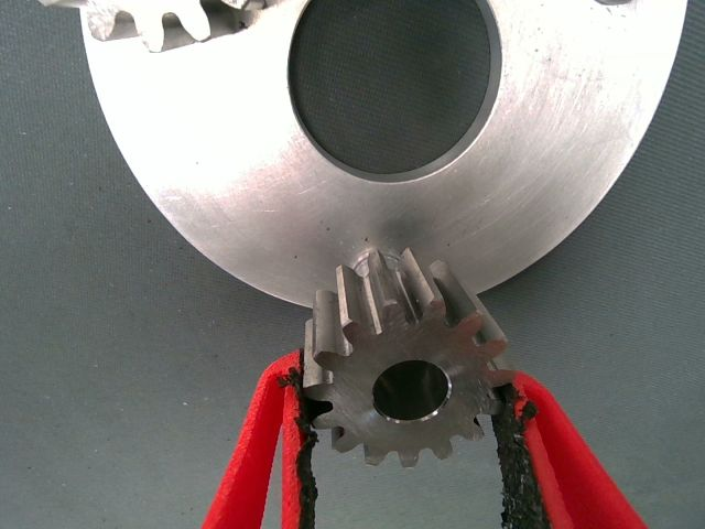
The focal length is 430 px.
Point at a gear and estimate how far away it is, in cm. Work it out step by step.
Position in the image: (402, 349)
Opposite edges: (304, 381), (500, 331)
Size in pixels = sqrt((500 - 304)^2 + (381 - 331)^2) = 202 px
Actual size ≈ 3.8 cm
Depth = focal length * actual size / size in pixels = 430 * 3.8 / 202 = 8.1 cm
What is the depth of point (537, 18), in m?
0.093
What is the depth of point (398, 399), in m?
0.085
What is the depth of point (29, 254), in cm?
11.9
